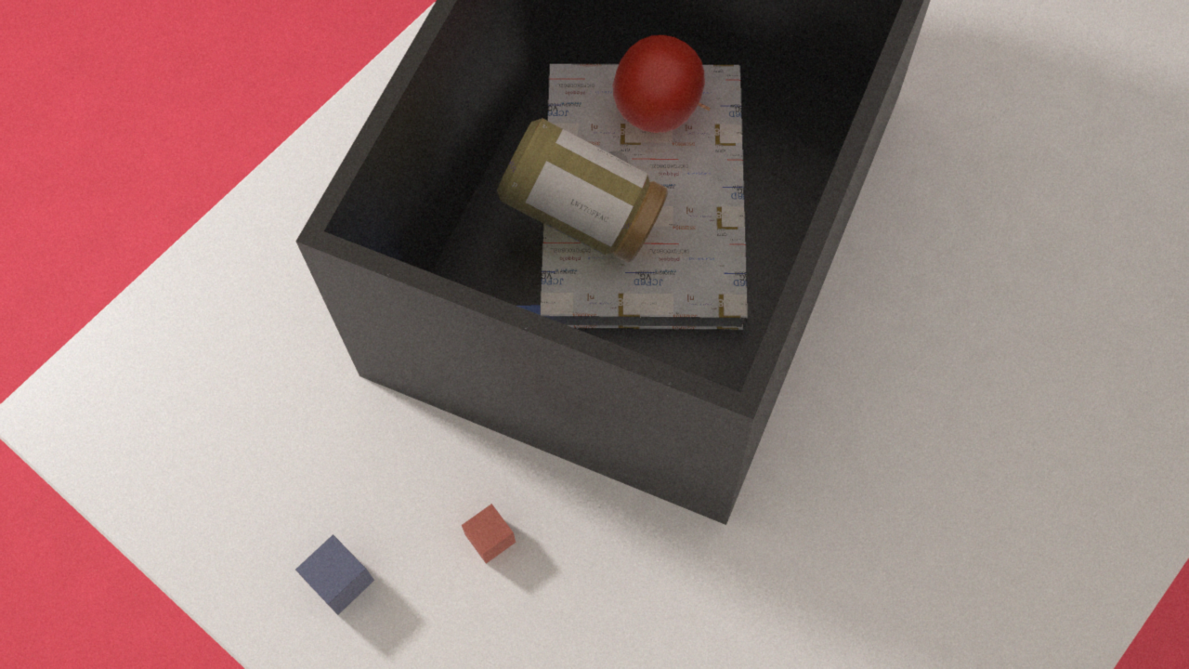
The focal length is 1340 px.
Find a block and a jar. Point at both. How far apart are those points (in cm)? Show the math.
Block: pixel (489, 533), depth: about 94.7 cm
Jar: pixel (581, 190), depth: about 97.1 cm
Difference across the image: about 25.3 cm
Depth difference = 97.1 - 94.7 = 2.4 cm
Total distance = sqrt(difference across the image^2 + depth difference^2) = sqrt(25.3^2 + 2.4^2) = 25.4 cm
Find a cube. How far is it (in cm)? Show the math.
Position in the image: (334, 574)
Opposite edges: (314, 552), (356, 596)
Span in pixels = sqrt((356 - 314)^2 + (596 - 552)^2) = 61 px
Real span: about 4.3 cm
Distance from the camera = focal length * real span / span in pixels = 1340 * 4.3 / 61 = 94.5 cm
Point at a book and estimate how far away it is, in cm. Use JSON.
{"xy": [688, 227], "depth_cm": 104.3}
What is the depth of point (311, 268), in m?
0.86
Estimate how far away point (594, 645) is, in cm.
94.0
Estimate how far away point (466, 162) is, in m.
1.04
